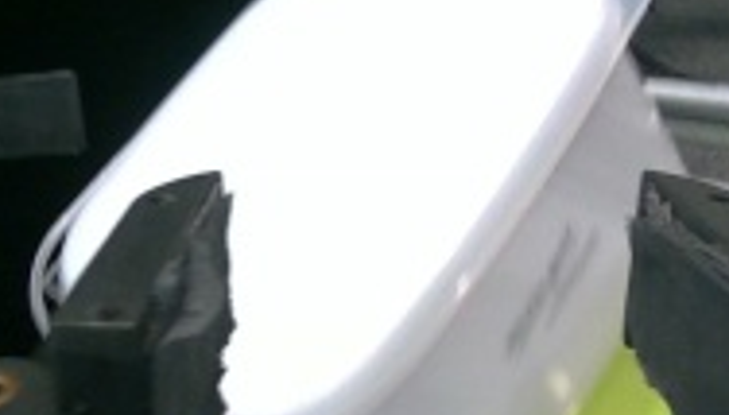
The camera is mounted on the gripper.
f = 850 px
Input: Does point 164,36 or point 25,378 sit farther from the camera? Tell me briefly.
Output: It's point 164,36.
Input: What depth does the camera see point 122,339 at? (in centimetres) Tell me briefly.
Output: I'd say 7.0 cm.
Input: Could you estimate how far point 199,203 is from the camera? (in centimetres) Tell me briefly.
Output: Somewhere near 9.9 cm.
Input: hey which is further back, point 149,265 or point 67,1
Tell me briefly.
Output: Farther: point 67,1
